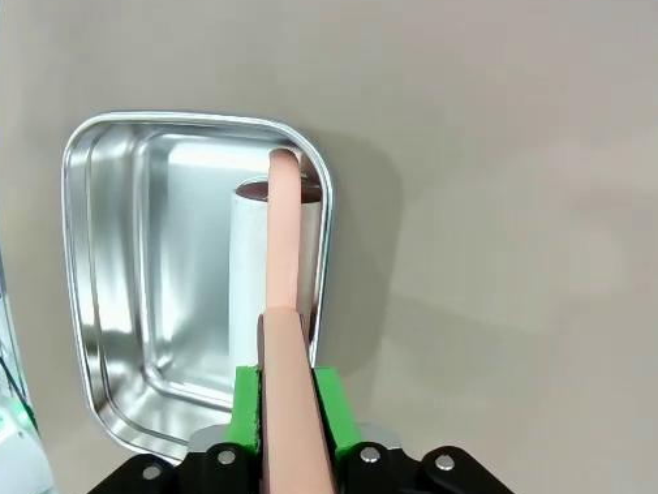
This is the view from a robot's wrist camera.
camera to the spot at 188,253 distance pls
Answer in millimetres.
261 millimeters
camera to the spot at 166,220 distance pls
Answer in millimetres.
257 millimeters
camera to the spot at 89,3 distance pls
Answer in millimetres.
228 millimeters
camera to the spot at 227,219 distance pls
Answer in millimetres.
250 millimeters
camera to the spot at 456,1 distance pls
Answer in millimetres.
199 millimeters
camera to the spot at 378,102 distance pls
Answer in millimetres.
220 millimeters
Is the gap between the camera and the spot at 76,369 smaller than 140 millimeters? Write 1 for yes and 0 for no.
0
